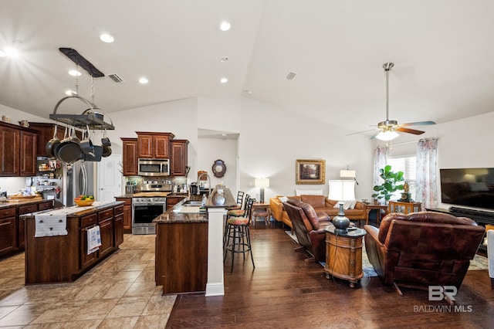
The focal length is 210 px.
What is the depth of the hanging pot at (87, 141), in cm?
256.8
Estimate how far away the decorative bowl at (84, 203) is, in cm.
333.6
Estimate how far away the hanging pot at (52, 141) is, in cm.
249.0
